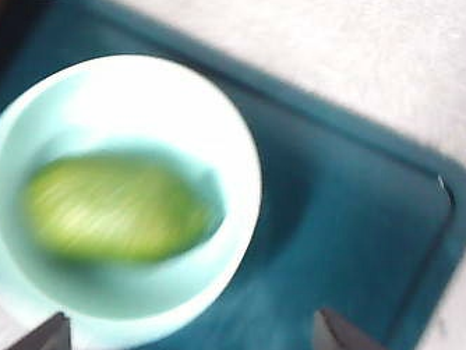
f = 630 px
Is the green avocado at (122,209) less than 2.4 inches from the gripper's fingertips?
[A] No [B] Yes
A
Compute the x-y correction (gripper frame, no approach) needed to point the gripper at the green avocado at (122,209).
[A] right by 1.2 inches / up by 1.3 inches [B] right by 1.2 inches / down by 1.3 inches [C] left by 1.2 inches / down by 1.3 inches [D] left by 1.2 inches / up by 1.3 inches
C
